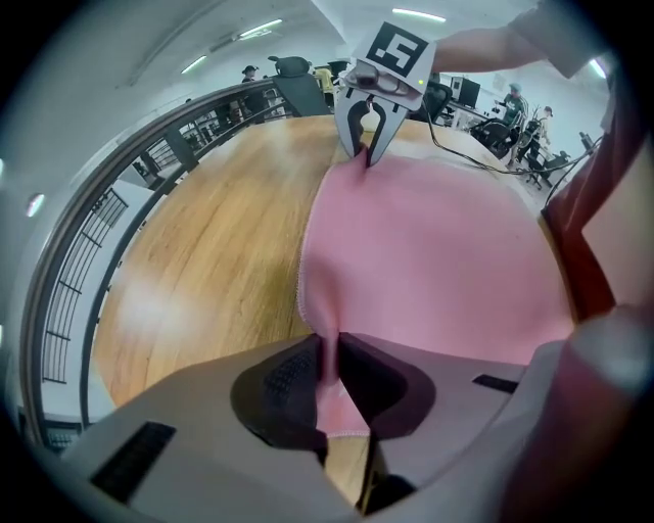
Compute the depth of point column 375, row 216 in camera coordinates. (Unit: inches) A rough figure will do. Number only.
7
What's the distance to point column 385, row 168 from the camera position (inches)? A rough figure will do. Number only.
9
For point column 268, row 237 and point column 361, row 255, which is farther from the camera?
point column 268, row 237
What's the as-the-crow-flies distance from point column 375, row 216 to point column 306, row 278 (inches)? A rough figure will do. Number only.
4
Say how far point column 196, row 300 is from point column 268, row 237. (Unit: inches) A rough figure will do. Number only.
5
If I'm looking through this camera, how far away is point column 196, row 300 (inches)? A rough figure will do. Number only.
6
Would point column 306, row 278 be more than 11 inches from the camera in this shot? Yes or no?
no
